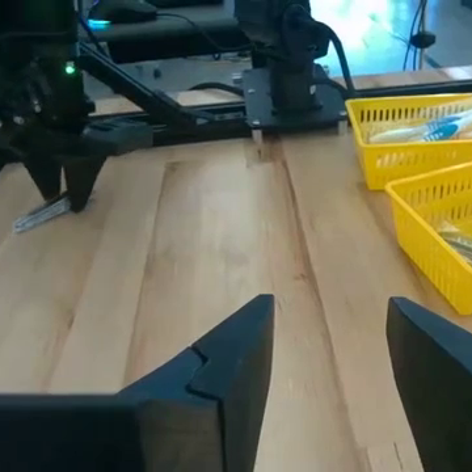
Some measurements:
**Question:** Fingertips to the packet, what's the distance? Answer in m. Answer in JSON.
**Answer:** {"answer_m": 0.401}

